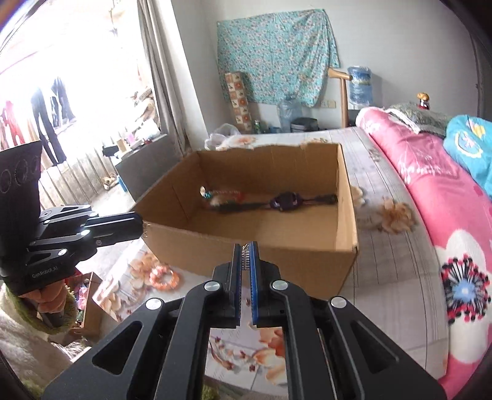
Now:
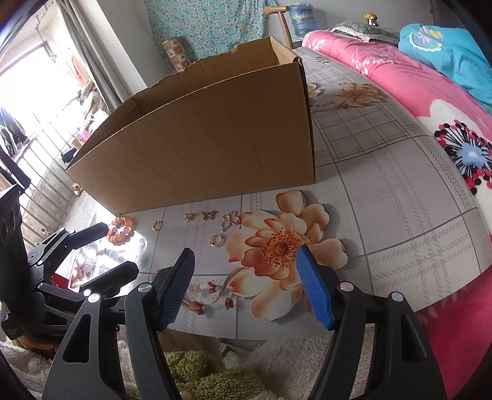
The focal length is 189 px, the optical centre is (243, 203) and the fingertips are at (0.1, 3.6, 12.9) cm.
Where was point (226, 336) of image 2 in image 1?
[243, 387]
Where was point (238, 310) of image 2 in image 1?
[257, 373]
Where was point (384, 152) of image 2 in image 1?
[393, 286]
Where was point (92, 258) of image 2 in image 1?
[127, 290]
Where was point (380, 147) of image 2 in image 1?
[392, 281]
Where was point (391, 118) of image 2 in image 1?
[411, 253]
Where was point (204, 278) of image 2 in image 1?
[238, 347]
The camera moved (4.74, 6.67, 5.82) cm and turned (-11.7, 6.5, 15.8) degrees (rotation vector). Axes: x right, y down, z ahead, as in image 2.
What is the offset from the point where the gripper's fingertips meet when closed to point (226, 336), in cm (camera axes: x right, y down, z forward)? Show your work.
Same point in image 1: (243, 387)
Lens distortion: too large to triangulate
Estimated depth ~ 11.7 cm
Right of the camera ~ -1.3 cm
Down from the camera ~ 10.1 cm
From the fingertips = (right, down, depth) - fingertips = (-1.3, 10.1, 11.7) - (0.1, 3.6, 12.9) = (-1.4, 6.5, -1.2) cm
Would closing now pinch that exact spot? no
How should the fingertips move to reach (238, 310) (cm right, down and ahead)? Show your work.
Same point in image 1: (257, 373)
Lens distortion: too large to triangulate
Estimated depth ~ 12.7 cm
Right of the camera ~ -0.4 cm
Down from the camera ~ 8.0 cm
From the fingertips = (right, down, depth) - fingertips = (-0.4, 8.0, 12.7) - (0.1, 3.6, 12.9) = (-0.5, 4.4, -0.2) cm
Would closing now pinch that exact spot? no
